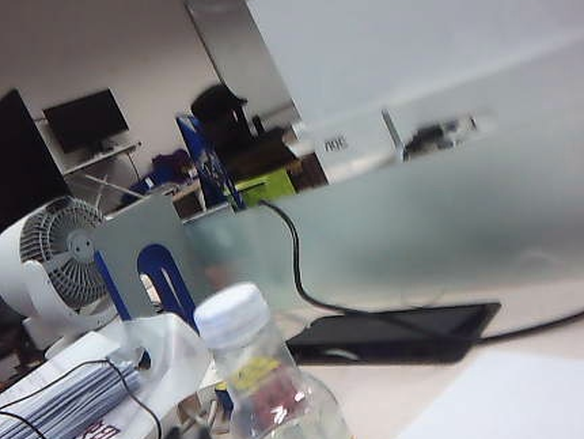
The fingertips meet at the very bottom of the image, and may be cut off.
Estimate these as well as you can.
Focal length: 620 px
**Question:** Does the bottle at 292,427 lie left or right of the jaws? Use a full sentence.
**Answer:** Relative to my fingers, the bottle at 292,427 is on my right.

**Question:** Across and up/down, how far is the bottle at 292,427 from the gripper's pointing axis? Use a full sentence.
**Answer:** In the tool frame, pointing the fingers straight at the bottle at 292,427 calls for a shift of 3 cm to the right and 20 cm down.

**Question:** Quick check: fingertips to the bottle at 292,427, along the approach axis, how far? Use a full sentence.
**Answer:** The gripper's remaining advance to be level with the bottle at 292,427 is 15 cm.

